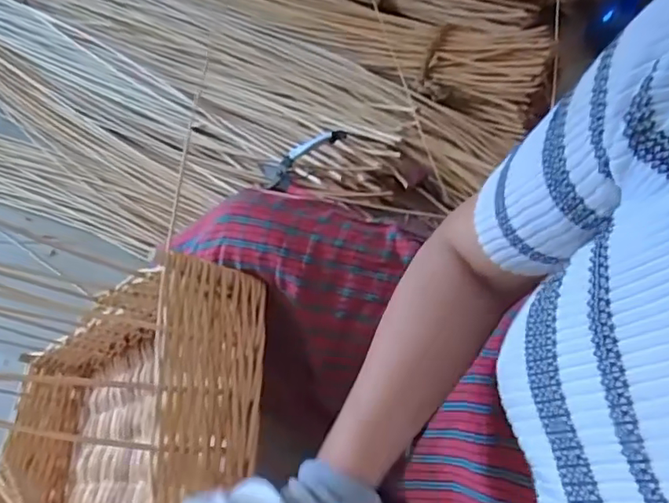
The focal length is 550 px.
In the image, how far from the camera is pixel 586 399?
0.265m

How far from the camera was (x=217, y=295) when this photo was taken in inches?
21.81

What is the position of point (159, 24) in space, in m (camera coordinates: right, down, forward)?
(-0.377, -0.488, 1.194)

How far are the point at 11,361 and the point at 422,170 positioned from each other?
2.725 feet

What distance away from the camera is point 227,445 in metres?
0.516

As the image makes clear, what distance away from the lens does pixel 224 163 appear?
1.064 m

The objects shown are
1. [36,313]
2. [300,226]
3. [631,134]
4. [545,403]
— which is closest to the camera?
[631,134]

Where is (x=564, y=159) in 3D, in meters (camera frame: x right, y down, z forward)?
(0.124, -0.049, 0.299)

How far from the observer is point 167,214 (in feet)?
3.418

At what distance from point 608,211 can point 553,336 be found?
7.1 cm

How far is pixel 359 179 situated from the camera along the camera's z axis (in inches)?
40.43

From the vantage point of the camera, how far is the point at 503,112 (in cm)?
104.8

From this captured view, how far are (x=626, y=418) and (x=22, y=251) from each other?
1086mm

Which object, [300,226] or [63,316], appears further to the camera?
[63,316]

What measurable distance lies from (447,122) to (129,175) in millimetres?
620

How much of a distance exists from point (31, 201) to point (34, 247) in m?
0.096

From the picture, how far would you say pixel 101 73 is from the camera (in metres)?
1.162

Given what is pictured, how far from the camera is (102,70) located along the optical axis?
45.90 inches

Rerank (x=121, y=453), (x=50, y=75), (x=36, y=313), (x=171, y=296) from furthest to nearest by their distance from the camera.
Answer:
(x=50, y=75) > (x=36, y=313) > (x=121, y=453) > (x=171, y=296)

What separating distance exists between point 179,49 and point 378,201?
55.7 centimetres

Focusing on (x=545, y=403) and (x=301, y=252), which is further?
(x=301, y=252)

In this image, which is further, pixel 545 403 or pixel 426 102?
pixel 426 102

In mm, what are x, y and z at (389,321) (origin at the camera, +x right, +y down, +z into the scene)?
(41, 52, 408)
